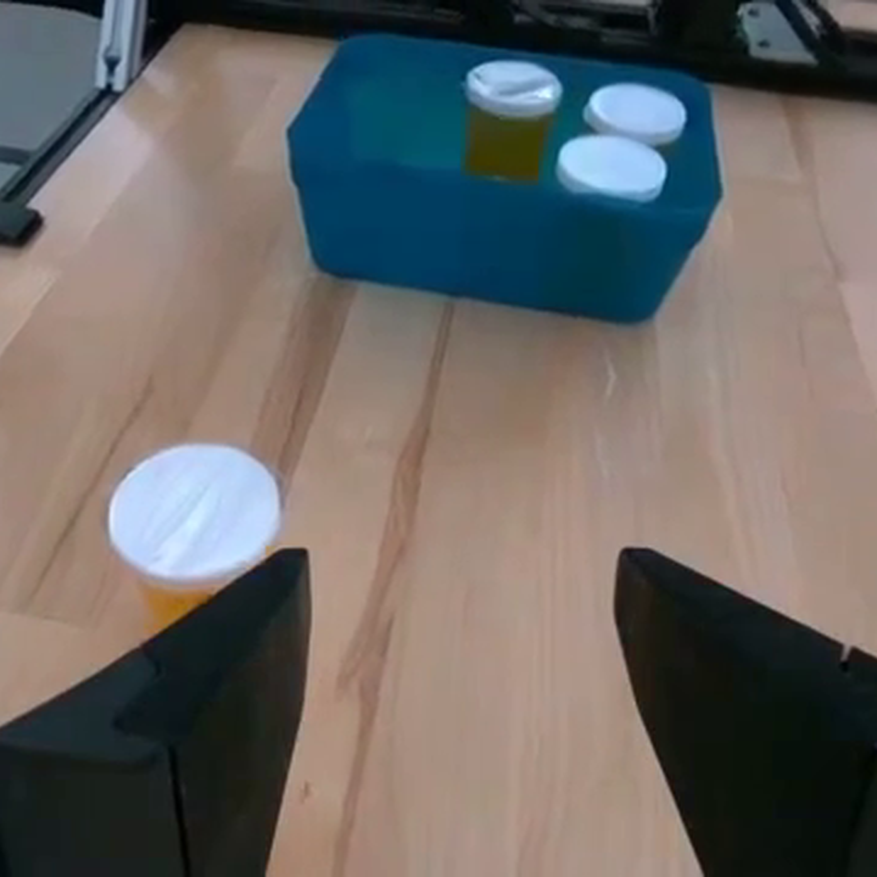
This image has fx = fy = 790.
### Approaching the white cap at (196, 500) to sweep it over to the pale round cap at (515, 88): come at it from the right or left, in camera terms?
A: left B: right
A

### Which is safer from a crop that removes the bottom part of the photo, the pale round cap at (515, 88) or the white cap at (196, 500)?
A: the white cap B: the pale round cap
B

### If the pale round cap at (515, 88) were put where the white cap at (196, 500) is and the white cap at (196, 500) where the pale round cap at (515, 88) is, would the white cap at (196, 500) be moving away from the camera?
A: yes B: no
A

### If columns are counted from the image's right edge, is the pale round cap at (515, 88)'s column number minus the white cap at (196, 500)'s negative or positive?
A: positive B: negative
B

